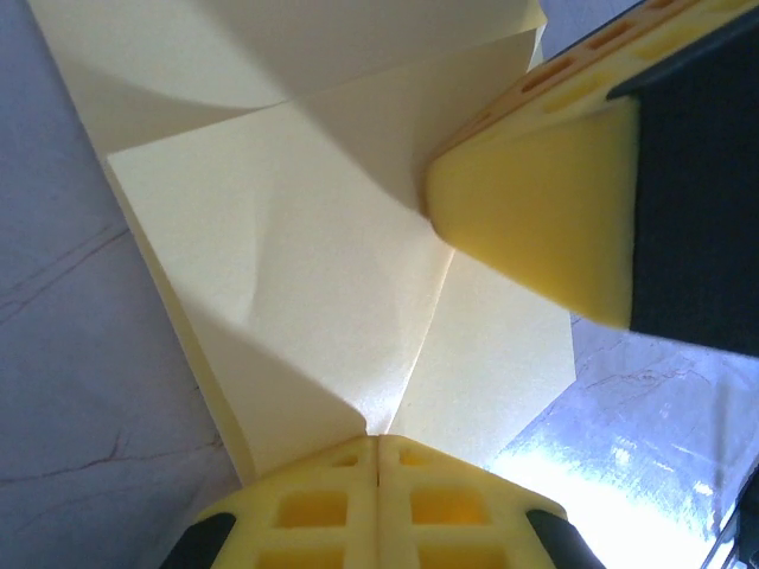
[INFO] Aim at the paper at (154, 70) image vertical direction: up
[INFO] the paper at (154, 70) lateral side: left
